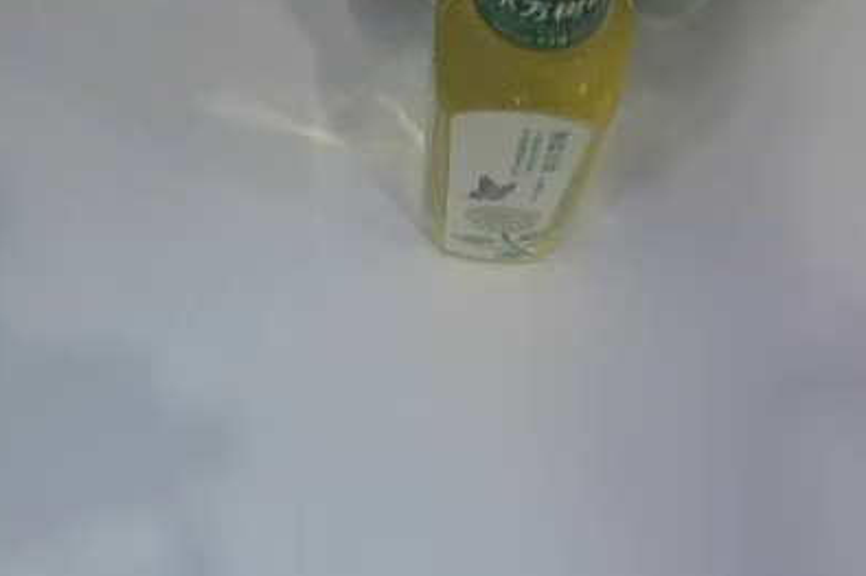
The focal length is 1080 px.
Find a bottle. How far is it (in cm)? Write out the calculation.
Pixel: (531, 51)
Endpoints: (435, 94), (615, 106)
Size in the image = √((615 - 435)² + (106 - 94)²) = 180 px
Real size ≈ 5.5 cm
Depth = focal length × real size / size in the image = 1080 × 5.5 / 180 = 33.0 cm
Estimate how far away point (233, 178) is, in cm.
45.5
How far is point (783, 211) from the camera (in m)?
0.461
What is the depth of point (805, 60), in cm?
47.6
